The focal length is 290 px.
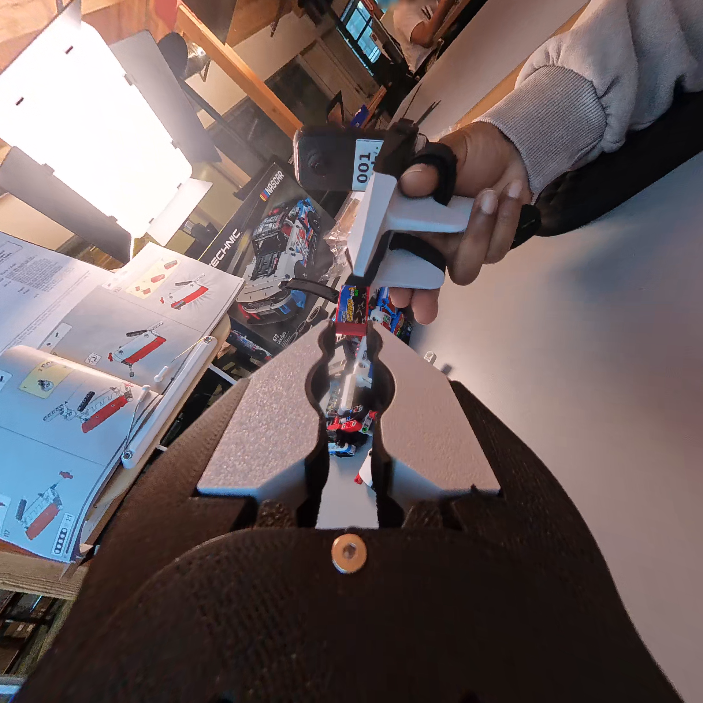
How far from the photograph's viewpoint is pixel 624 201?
0.22m

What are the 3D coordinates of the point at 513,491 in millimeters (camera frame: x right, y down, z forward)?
(35, 30, 64)

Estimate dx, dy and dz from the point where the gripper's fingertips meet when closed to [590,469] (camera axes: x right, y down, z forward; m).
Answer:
(0.123, 0.075, 0.000)

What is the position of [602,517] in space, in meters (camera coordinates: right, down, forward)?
(0.118, 0.078, 0.139)

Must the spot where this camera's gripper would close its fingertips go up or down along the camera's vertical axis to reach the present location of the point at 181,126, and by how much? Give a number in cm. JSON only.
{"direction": "up", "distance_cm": 42.5}

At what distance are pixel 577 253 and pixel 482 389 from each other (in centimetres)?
13.1

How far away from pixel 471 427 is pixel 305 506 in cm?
25.8

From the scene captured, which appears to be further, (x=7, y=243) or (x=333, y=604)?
(x=7, y=243)

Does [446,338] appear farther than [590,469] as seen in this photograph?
Yes

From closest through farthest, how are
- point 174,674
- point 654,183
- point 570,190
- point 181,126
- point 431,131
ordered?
point 174,674
point 654,183
point 570,190
point 181,126
point 431,131

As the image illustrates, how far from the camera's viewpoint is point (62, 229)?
3230 mm

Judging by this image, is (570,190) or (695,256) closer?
(695,256)

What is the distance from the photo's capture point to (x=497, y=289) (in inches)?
10.90

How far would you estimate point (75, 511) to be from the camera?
366mm

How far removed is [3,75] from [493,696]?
69.3 centimetres

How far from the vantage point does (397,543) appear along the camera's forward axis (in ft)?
0.17

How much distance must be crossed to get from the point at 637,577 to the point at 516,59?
2.425ft

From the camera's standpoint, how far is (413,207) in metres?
0.17

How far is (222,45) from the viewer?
3325 millimetres

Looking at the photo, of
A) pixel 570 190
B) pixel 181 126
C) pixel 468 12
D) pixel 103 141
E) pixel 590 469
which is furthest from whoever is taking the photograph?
pixel 468 12

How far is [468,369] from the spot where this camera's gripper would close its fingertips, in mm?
142

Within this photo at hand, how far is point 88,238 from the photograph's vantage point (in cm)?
52.5

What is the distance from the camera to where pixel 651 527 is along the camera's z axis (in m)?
0.13

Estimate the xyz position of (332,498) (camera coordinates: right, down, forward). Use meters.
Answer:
(-0.019, 0.145, 0.292)

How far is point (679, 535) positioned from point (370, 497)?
0.609ft

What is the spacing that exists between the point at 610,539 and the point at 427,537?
0.463ft

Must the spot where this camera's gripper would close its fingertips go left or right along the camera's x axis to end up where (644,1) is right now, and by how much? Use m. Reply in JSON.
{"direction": "right", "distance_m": 0.175}
